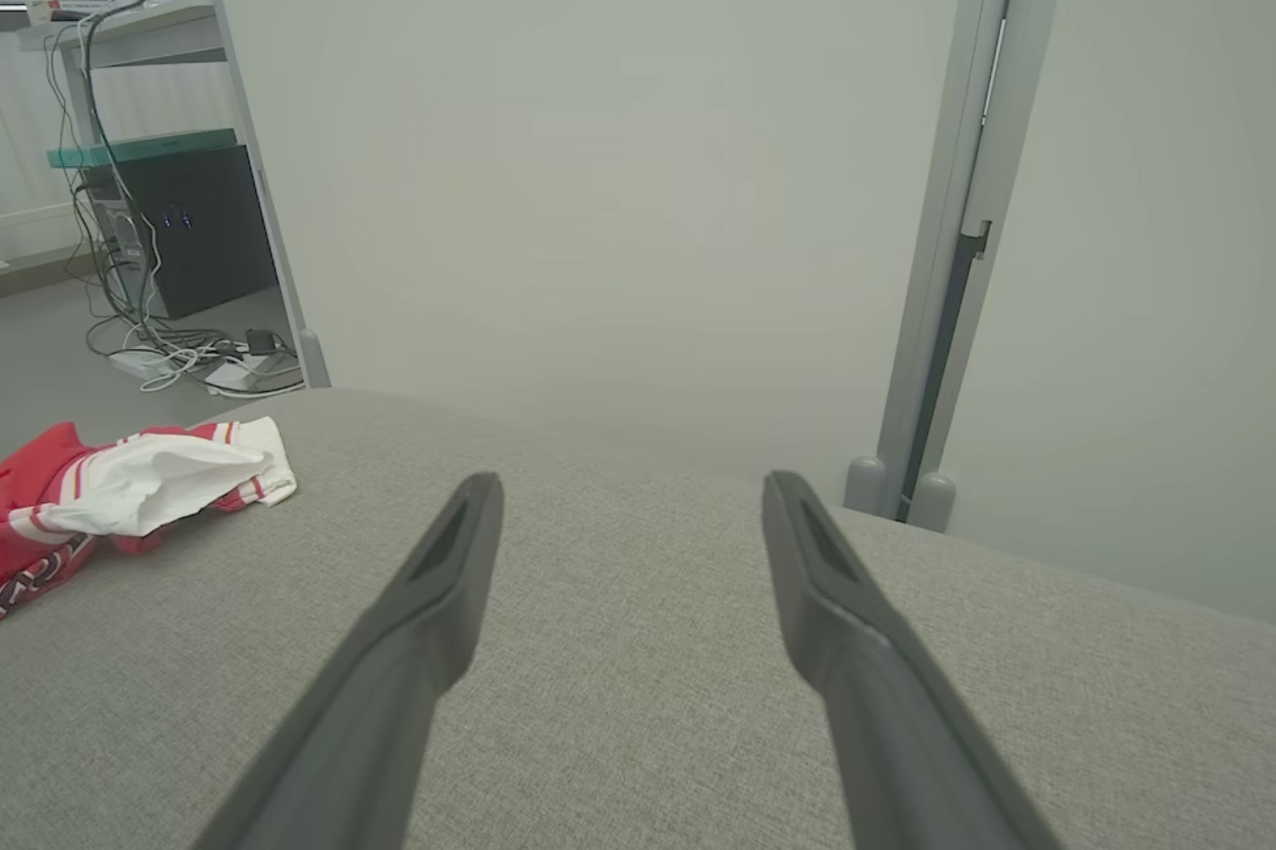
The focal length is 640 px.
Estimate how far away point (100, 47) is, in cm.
138.9
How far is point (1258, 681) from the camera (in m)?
0.297
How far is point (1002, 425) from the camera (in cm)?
63.2
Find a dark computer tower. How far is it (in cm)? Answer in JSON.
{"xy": [194, 185], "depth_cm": 198.7}
